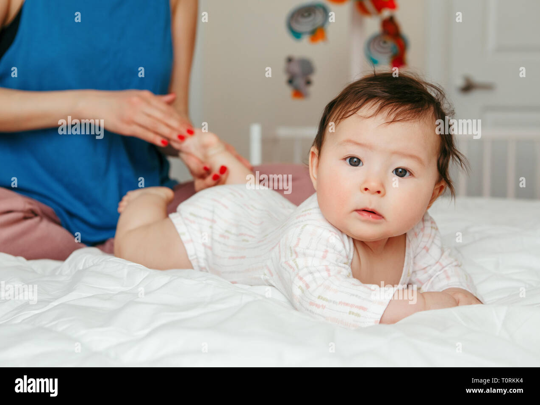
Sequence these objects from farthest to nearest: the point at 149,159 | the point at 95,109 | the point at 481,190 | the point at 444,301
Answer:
the point at 481,190, the point at 149,159, the point at 95,109, the point at 444,301

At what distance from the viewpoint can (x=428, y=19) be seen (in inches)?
102

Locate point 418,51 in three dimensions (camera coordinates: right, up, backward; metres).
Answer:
(0.76, 0.77, -2.62)

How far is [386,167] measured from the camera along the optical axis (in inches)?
25.6

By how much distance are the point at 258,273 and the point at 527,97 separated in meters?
2.19

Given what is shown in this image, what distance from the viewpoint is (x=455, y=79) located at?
2.54 m

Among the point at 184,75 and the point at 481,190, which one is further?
the point at 481,190

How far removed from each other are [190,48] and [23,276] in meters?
0.84

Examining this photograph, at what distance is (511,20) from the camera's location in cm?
247

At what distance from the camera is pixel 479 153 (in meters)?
2.49

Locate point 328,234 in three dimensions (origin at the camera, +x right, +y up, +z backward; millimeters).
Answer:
(77, -42, -678)

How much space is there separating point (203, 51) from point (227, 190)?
6.54 ft

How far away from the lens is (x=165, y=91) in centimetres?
136

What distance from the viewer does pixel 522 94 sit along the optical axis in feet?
8.09

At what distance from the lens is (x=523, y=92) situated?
2.47 metres

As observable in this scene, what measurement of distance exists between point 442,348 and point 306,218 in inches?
11.2

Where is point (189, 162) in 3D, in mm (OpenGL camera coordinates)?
(-172, 86, -1101)

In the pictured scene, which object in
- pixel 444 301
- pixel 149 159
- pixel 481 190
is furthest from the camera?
pixel 481 190

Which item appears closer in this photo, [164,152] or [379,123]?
[379,123]

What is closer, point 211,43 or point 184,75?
point 184,75

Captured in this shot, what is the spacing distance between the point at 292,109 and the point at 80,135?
67.5 inches

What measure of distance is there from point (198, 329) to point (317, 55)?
7.72 ft

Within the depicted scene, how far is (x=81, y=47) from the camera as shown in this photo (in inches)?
44.5
